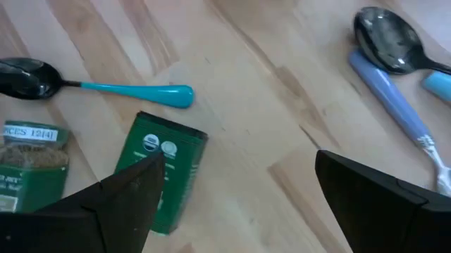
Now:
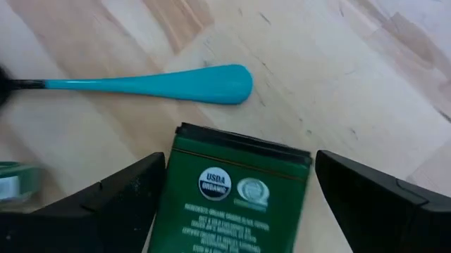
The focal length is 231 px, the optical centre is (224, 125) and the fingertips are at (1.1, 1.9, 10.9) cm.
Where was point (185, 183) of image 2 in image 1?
[136, 140]
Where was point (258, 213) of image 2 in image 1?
[170, 159]
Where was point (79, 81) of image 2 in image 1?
[99, 84]
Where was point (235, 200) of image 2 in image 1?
[159, 152]
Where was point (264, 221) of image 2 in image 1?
[171, 164]
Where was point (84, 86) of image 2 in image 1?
[101, 88]
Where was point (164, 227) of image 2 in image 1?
[121, 162]
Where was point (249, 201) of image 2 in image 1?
[166, 153]
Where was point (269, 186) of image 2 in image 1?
[177, 146]
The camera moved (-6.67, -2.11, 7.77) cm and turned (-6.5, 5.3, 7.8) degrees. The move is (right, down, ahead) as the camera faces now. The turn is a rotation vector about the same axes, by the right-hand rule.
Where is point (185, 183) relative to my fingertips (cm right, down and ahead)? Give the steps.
Same point in image 1: (136, 140)
Lens distortion: small
Corrected for the turn = (136, 140) rotated by (6.5, -5.3, -7.8) degrees = (112, 128)
Shift in x = 112 - 185 = -73 px
Pixels from centre = 112 - 224 = -112 px
Depth = (focal length * move right - pixels from centre * move ahead) / shift = (231 * (-6.67) - (-112) * 7.77) / (-73) = (-1540.77 - (-870.24)) / (-73) = -670.53 / (-73) = 9.2 cm
Right of the camera = (x - centre x) * depth / focal length = (185 - 224) * 9.2 / 231 = -1.6 cm
Down from the camera = (y - centre y) * depth / focal length = (183 - 125) * 9.2 / 231 = 2.3 cm
Offset = (right, down, depth) - fingertips = (-1.6, 2.3, 9.2) - (1.1, 1.9, 10.9) = (-2.7, 0.4, -1.7) cm
Would the fingertips close on that exact spot? maybe
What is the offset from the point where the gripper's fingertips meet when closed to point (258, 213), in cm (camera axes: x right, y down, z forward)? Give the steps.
Same point in image 1: (170, 159)
Lens distortion: small
Corrected for the turn = (170, 159) rotated by (6.5, -5.3, -7.8) degrees = (151, 142)
Shift in x = 151 - 258 = -107 px
Pixels from centre = 151 - 224 = -73 px
Depth = (focal length * move right - pixels from centre * move ahead) / shift = (231 * (-6.67) - (-73) * 7.77) / (-107) = (-1540.77 - (-567.21)) / (-107) = -973.56 / (-107) = 9.1 cm
Right of the camera = (x - centre x) * depth / focal length = (258 - 224) * 9.1 / 231 = 1.3 cm
Down from the camera = (y - centre y) * depth / focal length = (213 - 125) * 9.1 / 231 = 3.5 cm
Offset = (right, down, depth) - fingertips = (1.3, 3.5, 9.1) - (1.1, 1.9, 10.9) = (0.2, 1.6, -1.8) cm
Would the fingertips close on that exact spot? yes
